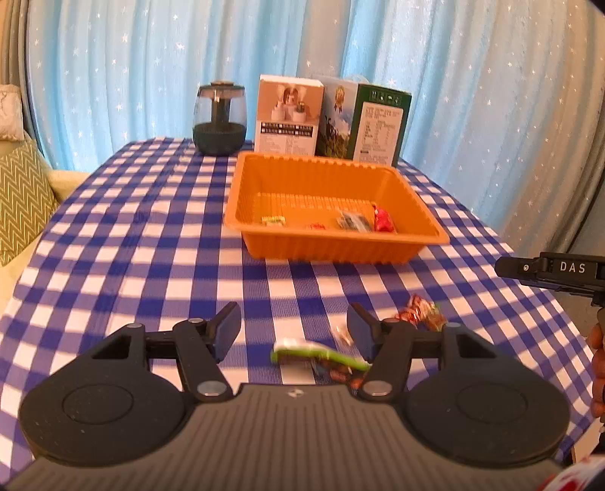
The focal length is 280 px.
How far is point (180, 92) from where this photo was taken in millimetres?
799

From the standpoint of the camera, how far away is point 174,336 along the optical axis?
0.276 ft

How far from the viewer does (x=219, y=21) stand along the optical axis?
0.652 m

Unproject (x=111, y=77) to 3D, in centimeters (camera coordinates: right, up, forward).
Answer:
(-66.3, 58.6, 73.4)

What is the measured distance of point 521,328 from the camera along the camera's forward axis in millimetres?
279

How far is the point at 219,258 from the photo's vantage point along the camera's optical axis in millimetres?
336

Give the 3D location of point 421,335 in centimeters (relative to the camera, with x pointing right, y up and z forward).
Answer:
(4.3, -3.3, 8.6)

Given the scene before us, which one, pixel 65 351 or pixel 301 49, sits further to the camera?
pixel 301 49

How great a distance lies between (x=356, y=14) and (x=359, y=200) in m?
0.642

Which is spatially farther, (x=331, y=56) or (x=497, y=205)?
(x=497, y=205)

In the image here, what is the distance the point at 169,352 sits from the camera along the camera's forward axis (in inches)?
3.26

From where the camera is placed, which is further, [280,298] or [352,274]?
[352,274]

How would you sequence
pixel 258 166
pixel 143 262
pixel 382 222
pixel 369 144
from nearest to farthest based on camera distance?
1. pixel 143 262
2. pixel 382 222
3. pixel 258 166
4. pixel 369 144

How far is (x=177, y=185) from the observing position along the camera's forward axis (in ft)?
1.538

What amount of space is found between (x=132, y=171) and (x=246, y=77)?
19.34 inches

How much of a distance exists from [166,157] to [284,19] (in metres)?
0.586

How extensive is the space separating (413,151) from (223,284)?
0.848 metres

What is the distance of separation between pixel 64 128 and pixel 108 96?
351 mm

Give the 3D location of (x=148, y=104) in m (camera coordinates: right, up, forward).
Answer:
(-0.526, 0.484, 0.827)

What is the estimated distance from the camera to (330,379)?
22.5 cm

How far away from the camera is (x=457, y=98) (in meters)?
0.727

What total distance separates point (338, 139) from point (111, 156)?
53.9 cm

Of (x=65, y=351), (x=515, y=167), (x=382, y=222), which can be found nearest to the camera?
(x=65, y=351)
